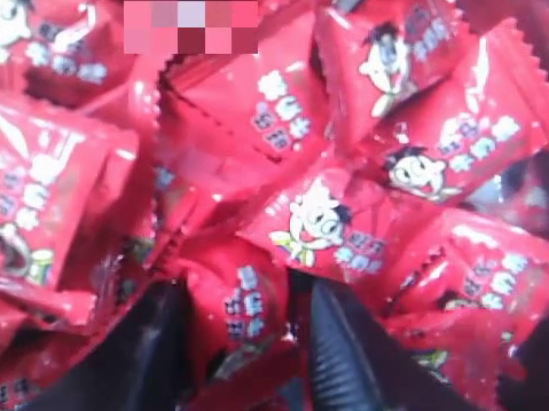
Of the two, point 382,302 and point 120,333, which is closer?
point 120,333

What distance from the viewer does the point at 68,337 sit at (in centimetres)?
11.9

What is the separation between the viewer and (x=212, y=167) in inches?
4.33

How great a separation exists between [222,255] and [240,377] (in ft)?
0.082

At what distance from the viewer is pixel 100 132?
0.095 m

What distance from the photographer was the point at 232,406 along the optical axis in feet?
0.377

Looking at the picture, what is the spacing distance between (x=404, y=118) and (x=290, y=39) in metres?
0.028

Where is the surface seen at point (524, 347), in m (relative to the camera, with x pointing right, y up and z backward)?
(0.057, -0.032, -0.135)

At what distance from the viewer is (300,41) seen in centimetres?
9.9

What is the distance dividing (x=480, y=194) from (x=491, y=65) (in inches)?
1.05

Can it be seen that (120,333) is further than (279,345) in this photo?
No

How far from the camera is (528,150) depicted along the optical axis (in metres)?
0.105

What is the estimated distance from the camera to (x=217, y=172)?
11.0 cm

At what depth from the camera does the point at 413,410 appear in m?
0.074

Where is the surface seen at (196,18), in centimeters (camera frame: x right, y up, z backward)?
(-1.4, 3.4, -9.9)

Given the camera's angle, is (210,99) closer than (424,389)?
No

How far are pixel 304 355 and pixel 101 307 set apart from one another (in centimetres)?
4.2

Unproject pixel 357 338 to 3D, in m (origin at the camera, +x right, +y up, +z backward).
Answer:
(0.013, -0.021, -0.093)

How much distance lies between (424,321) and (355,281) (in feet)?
0.050

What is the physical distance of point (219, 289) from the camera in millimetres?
106

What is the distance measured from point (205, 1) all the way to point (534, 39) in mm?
60
